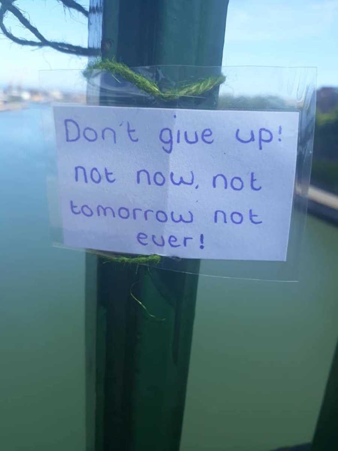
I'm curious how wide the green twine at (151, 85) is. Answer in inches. Probably around 0.3 inches.
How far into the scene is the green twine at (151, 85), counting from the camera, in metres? Somewhere near 0.371 metres.
